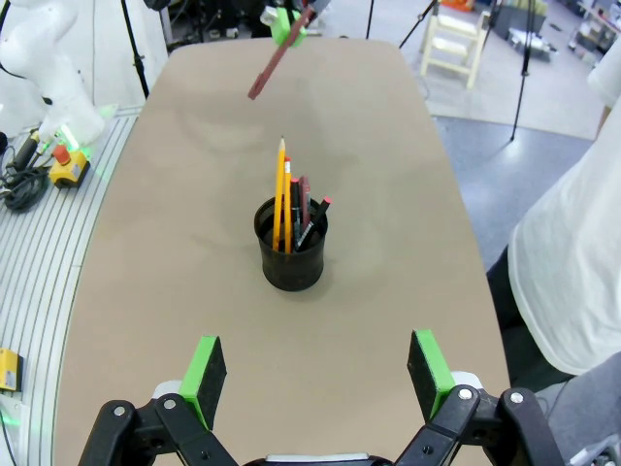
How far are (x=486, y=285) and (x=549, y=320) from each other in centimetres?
16.4

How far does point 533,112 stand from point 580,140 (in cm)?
49.0

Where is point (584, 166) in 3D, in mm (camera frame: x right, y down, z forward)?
(419, -116, 413)

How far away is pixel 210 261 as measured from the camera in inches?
18.65

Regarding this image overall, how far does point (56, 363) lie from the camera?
1.641 feet

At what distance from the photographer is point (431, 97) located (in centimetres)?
230.3

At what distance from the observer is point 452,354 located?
409 mm

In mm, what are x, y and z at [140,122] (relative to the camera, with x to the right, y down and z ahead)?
(-348, -244, 636)

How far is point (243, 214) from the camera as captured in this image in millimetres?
517

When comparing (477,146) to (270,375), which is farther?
(477,146)

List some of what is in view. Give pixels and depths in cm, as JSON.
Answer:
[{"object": "yellow-orange pencil", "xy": [279, 193], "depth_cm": 40.1}]

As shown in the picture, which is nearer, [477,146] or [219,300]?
[219,300]

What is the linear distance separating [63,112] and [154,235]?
0.53m

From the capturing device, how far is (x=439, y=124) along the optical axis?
214.0cm

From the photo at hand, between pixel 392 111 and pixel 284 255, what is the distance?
440 mm

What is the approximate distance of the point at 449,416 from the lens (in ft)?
0.27

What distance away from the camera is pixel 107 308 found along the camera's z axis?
42.9cm

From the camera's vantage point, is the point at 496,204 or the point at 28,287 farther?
the point at 496,204
